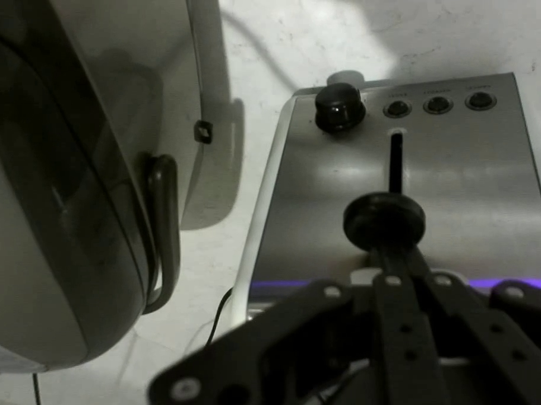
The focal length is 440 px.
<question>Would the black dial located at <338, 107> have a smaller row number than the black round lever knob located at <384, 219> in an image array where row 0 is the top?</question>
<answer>Yes</answer>
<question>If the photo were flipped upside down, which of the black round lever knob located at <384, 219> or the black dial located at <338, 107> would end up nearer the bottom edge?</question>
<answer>The black dial</answer>
